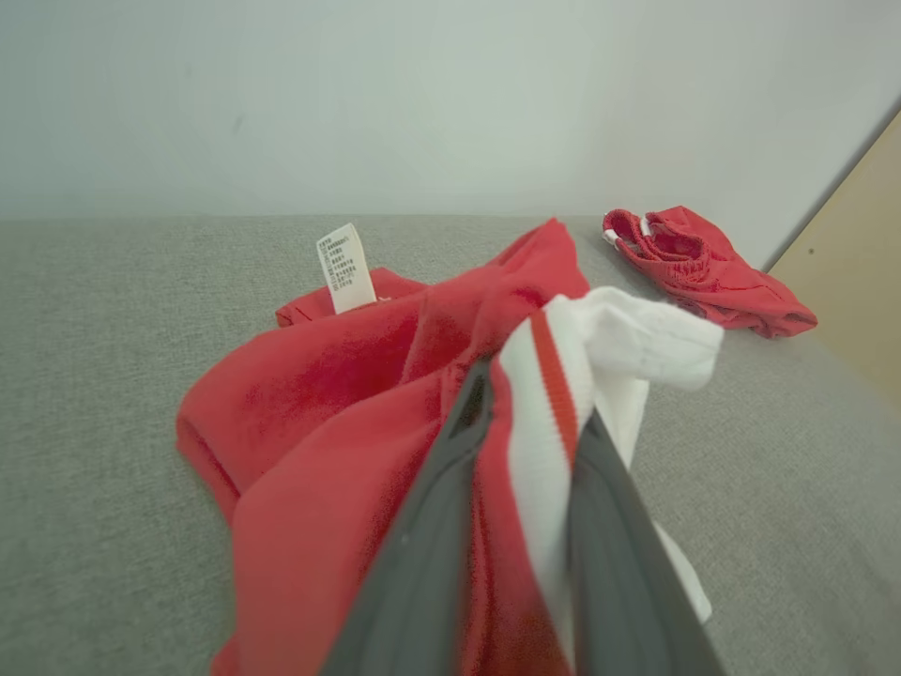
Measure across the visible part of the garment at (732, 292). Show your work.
Physical size ≈ 16.9 cm
Endpoints: (639, 217), (786, 335)
Size in the image = √((786 - 639)² + (335 - 217)²) = 189 px
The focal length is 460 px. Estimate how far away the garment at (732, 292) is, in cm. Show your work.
Distance = focal length · physical size / size in the image = 460 · 16.9 / 189 = 41.1 cm
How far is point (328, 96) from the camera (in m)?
0.400
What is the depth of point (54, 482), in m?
0.134
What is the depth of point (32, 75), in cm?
28.5
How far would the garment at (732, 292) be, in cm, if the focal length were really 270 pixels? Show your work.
Distance = focal length · physical size / size in the image = 270 · 16.9 / 189 = 24.1 cm
